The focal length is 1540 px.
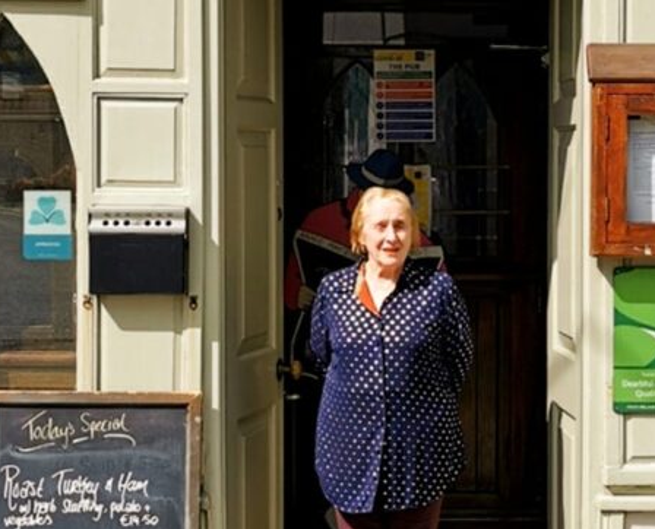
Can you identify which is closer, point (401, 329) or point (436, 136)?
point (401, 329)

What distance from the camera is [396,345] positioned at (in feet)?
17.4

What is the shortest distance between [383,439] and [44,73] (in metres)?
1.72

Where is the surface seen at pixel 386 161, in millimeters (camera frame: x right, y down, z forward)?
(250, -434, 6465)

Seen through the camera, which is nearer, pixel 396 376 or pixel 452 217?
pixel 396 376

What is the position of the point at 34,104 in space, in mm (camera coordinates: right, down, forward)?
(-1015, -555, 5386)

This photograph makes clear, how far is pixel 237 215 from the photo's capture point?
562 cm

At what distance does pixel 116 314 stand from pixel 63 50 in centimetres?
93

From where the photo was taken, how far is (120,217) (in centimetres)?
524

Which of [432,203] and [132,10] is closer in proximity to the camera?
[132,10]

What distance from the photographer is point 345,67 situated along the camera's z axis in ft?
23.9

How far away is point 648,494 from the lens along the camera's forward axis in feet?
17.2

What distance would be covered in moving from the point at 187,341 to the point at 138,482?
0.51 meters

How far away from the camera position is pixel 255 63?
580cm

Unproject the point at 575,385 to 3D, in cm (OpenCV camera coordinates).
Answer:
(89, 43, 548)

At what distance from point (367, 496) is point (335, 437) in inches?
9.5

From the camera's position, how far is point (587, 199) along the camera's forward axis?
17.2 feet

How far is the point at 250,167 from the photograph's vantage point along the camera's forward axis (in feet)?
19.0

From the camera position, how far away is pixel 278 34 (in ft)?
19.6

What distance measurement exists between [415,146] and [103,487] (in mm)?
2682

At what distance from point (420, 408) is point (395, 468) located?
23 cm
